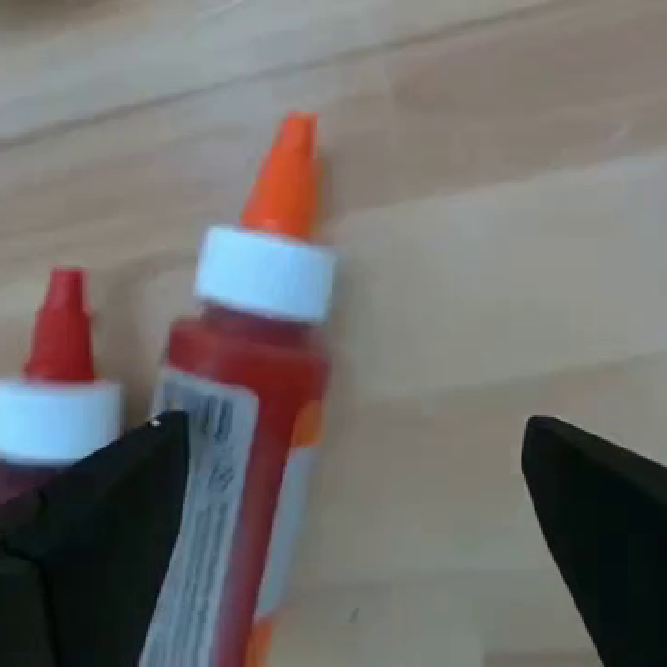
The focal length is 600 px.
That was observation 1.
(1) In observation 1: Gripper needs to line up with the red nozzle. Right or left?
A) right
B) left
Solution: B)
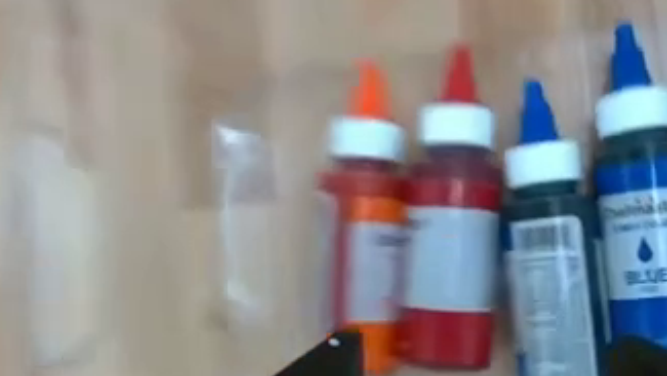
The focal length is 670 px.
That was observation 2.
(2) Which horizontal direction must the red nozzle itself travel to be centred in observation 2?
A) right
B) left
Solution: B)
